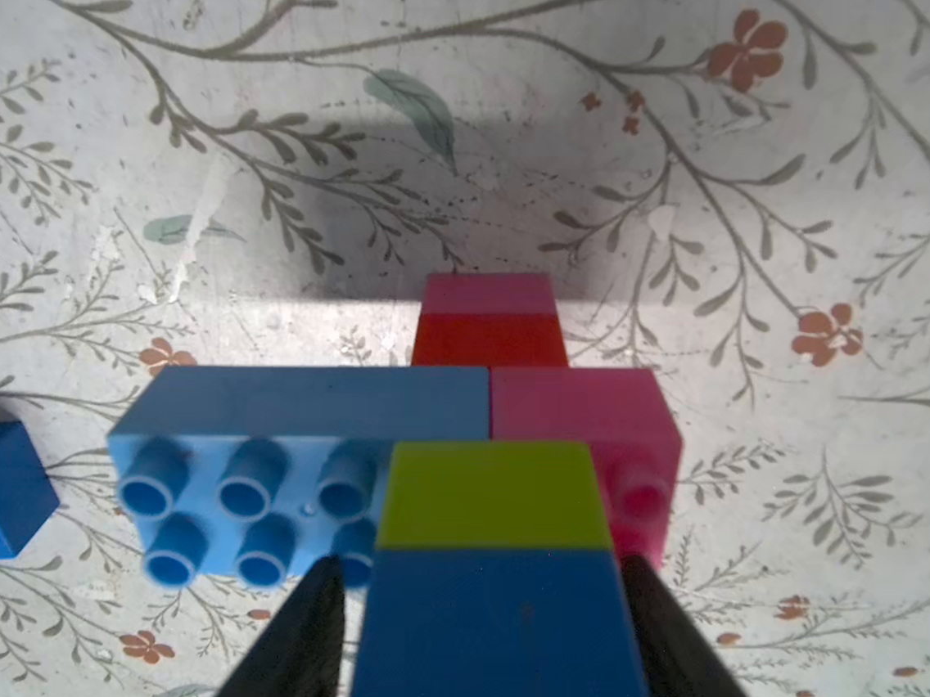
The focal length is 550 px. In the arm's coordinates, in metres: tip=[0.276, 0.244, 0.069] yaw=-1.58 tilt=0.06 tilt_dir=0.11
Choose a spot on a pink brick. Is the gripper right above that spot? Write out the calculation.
Pink brick: at (457, 292)
Where the gripper would land: (493, 369)
Offset right in the image ≈ -0.009 m
Offset up in the image ≈ 0.027 m
Image right, in the arm's axes = (cos(yaw), sin(yaw)) = (cos(-1.58), sin(-1.58)) = (-0.009, -1.000)
Image up, in the arm's axes = (-sin(yaw), cos(yaw)) = (1.000, -0.009)
Move = offset right × image right + offset up × image up = -0.009 × (-0.009, -1.000) + 0.027 × (1.000, -0.009) = (0.027, 0.009) m
Goal = tip + move = (0.276, 0.244) + (0.027, 0.009) = (0.303, 0.253) m
Distance to move = √(0.027² + 0.009²) = 0.028 m
Lined up (within 0.02 m)? 0.028 ≥ 0.02, so no
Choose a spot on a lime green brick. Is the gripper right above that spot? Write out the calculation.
Lime green brick: at (473, 493)
Where the gripper would land: (493, 369)
Offset right in the image ≈ -0.002 m
Offset up in the image ≈ 0.025 m (measured parallel to the ground, though from here the point appears below the landing spot)
Image right, in the arm's axes = (cos(yaw), sin(yaw)) = (cos(-1.58), sin(-1.58)) = (-0.009, -1.000)
Image up, in the arm's axes = (-sin(yaw), cos(yaw)) = (1.000, -0.009)
Move = offset right × image right + offset up × image up = -0.002 × (-0.009, -1.000) + 0.025 × (1.000, -0.009) = (0.025, 0.002) m
Goal = tip + move = (0.276, 0.244) + (0.025, 0.002) = (0.301, 0.246) m
Distance to move = √(0.025² + 0.002²) = 0.025 m
Lined up (within 0.02 m)? 0.025 ≥ 0.02, so no
